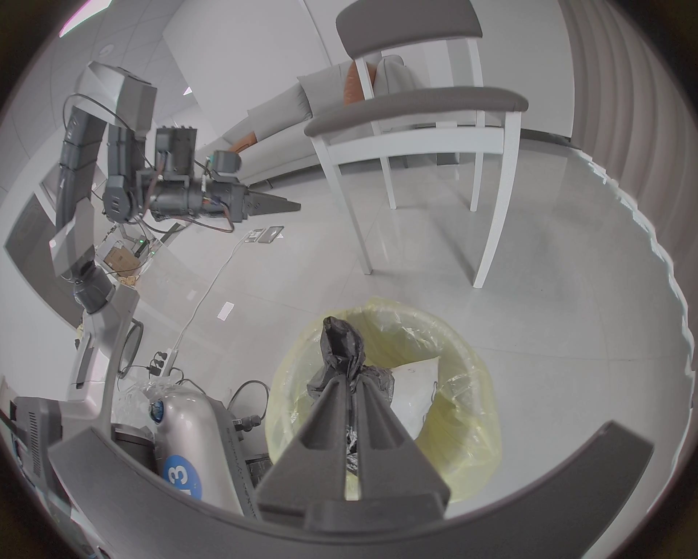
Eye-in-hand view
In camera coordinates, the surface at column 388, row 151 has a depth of 11.3 in.
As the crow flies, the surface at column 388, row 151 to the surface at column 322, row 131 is 4.7 in.
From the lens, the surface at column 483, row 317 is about 15.8 in away.
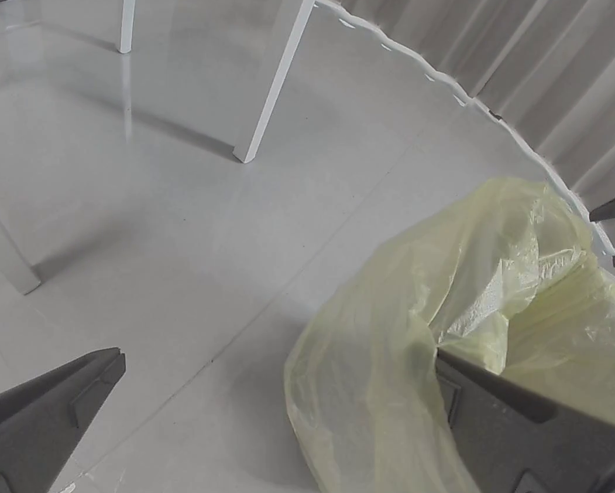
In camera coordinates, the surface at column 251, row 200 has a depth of 16.0 in.
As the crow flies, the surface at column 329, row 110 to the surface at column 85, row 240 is 21.1 in.
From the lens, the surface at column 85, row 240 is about 11.0 in away.
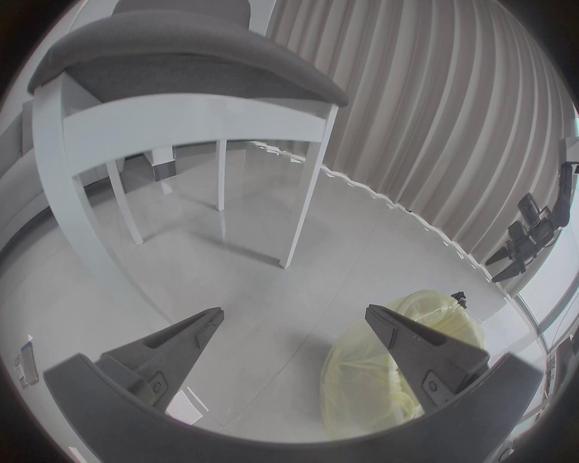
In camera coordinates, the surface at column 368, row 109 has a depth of 38.1 in.
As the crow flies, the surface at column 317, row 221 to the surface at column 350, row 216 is 9.2 in.
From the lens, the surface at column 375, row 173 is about 46.0 in away.
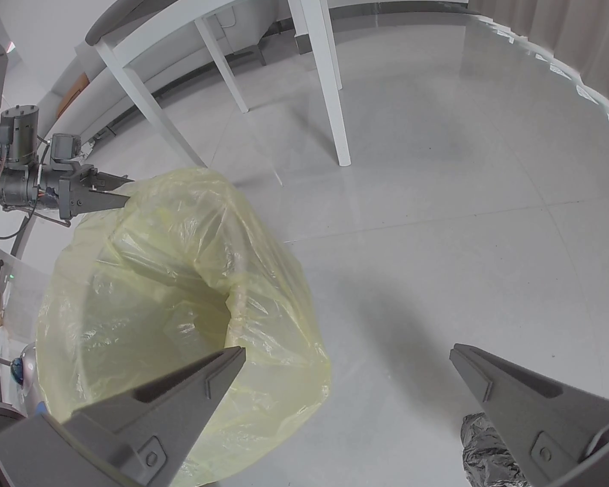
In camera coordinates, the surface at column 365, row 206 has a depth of 15.9 in.
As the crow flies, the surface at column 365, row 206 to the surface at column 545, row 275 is 13.9 in.
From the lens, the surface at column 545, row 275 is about 9.3 in away.
